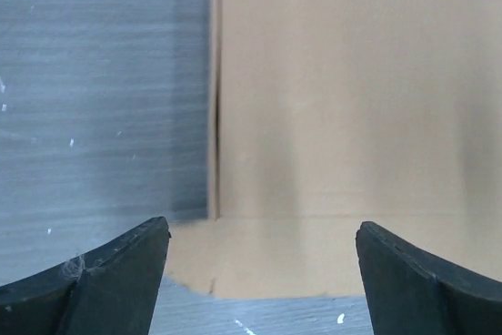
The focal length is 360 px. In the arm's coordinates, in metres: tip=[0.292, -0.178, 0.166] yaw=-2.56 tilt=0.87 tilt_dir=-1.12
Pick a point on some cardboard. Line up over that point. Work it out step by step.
Cardboard: pixel (377, 92)
Spot straight below the gripper: (237, 204)
Error right in the image ≈ 0.100 m
Error up in the image ≈ 0.081 m
Image right, in the arm's axes = (cos(yaw), sin(yaw)) = (cos(-2.56), sin(-2.56)) = (-0.836, -0.549)
Image up, in the arm's axes = (-sin(yaw), cos(yaw)) = (0.549, -0.836)
Move = error right × image right + error up × image up = 0.100 × (-0.836, -0.549) + 0.081 × (0.549, -0.836) = (-0.039, -0.123) m
Goal = tip + move = (0.292, -0.178) + (-0.039, -0.123) = (0.253, -0.301) m
Distance to move = √((-0.039)² + (-0.123)²) = 0.129 m
Lined up before the move (within 0.02 m)? 0.129 ≥ 0.02, so no
